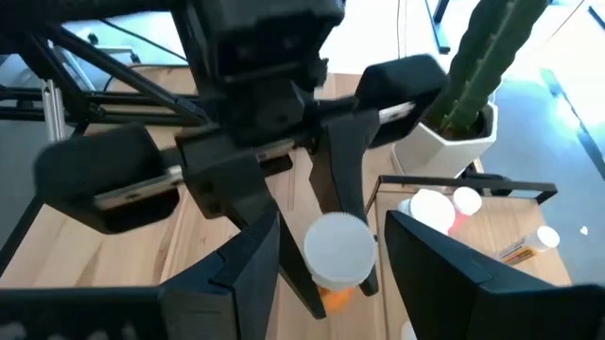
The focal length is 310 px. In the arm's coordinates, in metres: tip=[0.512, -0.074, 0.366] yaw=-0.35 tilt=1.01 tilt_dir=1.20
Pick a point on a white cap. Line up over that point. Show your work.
White cap: pixel (338, 246)
Going straight down, the gripper lands at: (336, 223)
Offset right in the image: about 0.001 m
Offset up in the image: about -0.008 m
Image right, in the arm's axes = (cos(yaw), sin(yaw)) = (cos(-0.35), sin(-0.35)) = (0.939, -0.343)
Image up, in the arm's axes = (-sin(yaw), cos(yaw)) = (0.343, 0.939)
Move = offset right * image right + offset up * image up = 0.001 * (0.939, -0.343) + (-0.008) * (0.343, 0.939) = (-0.002, -0.008) m
Target = tip + move = (0.512, -0.074) + (-0.002, -0.008) = (0.510, -0.082) m
Length of the move = sqrt((-0.002)^2 + (-0.008)^2) = 0.008 m
Lined up before the move (within 0.02 m)? 0.008 < 0.02, so yes
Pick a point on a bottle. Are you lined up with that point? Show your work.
Bottle: pixel (429, 208)
Going straight down, the gripper lands at: (336, 223)
Offset right in the image: about 0.100 m
Offset up in the image: about 0.084 m
Image right, in the arm's axes = (cos(yaw), sin(yaw)) = (cos(-0.35), sin(-0.35)) = (0.939, -0.343)
Image up, in the arm's axes = (-sin(yaw), cos(yaw)) = (0.343, 0.939)
Move = offset right * image right + offset up * image up = 0.100 * (0.939, -0.343) + 0.084 * (0.343, 0.939) = (0.123, 0.045) m
Target = tip + move = (0.512, -0.074) + (0.123, 0.045) = (0.635, -0.029) m
Length of the move = sqrt(0.123^2 + 0.045^2) = 0.131 m
Lined up (within 0.02 m)? 0.131 >= 0.02, so no
